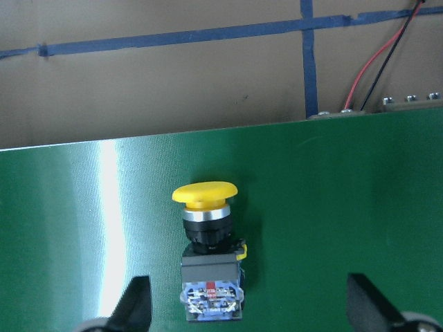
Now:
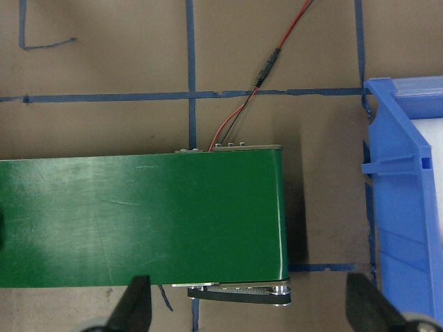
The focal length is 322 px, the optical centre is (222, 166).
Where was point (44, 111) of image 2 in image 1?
[73, 67]
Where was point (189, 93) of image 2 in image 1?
[302, 21]
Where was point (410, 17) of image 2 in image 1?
out of view
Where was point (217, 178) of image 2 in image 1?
[396, 162]
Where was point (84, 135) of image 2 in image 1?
[137, 102]
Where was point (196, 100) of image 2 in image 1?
[315, 32]
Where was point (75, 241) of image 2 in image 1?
hidden
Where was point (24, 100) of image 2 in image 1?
[41, 52]
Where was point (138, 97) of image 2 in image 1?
[219, 35]
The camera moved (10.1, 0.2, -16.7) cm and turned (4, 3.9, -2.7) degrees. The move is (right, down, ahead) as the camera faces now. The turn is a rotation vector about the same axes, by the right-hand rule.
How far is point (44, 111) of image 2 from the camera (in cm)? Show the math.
Same point in image 1: (73, 67)
Lens distortion: small
Corrected for the turn = (73, 67) rotated by (-4, -3.9, 2.7) degrees = (53, 81)
Shift in y = 81 − 111 = -30 px
Pixels from centre = 81 − 166 = -85 px
Depth = (focal length × move down − pixels from centre × move ahead) ÷ shift = (322 × 0.2 − (-85) × (-16.7)) ÷ (-30) = (64.4 − 1419.5) ÷ (-30) = -1355.1 ÷ (-30) = 45.2 cm
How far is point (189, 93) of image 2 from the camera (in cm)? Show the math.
Same point in image 1: (302, 21)
Lens distortion: small
Corrected for the turn = (302, 21) rotated by (-4, -3.9, 2.7) degrees = (283, 52)
Shift in x = 283 − 189 = 94 px
Pixels from centre = 283 − 222 = 61 px
Depth = (focal length × move right − pixels from centre × move ahead) ÷ shift = (322 × 10.1 − 61 × (-16.7)) ÷ 94 = (3252.2 − (-1018.7)) ÷ 94 = 4270.9 ÷ 94 = 45.4 cm
